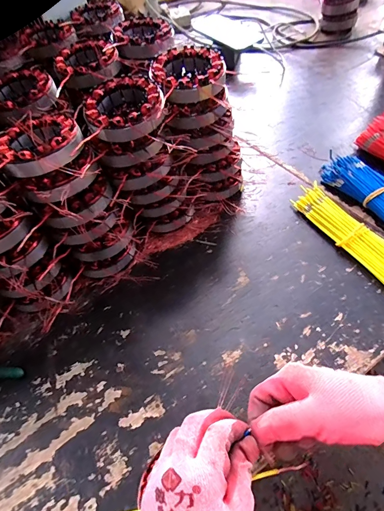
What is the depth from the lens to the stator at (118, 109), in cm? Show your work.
Edge pixels: (83, 109), (163, 109)
Physical size parallel to the image plane ≈ 9.0 cm
Apparent size = 163 - 83 = 80 px
Focal length ≈ 330 px
Depth = focal length · physical size / apparent size = 330 · 9.0 / 80 = 37.1 cm
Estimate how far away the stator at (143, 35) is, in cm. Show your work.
Edge pixels: (113, 37), (174, 37)
Physical size parallel to the image plane ≈ 8.6 cm
Apparent size = 174 - 113 = 61 px
Depth = focal length · physical size / apparent size = 330 · 8.6 / 61 = 46.5 cm
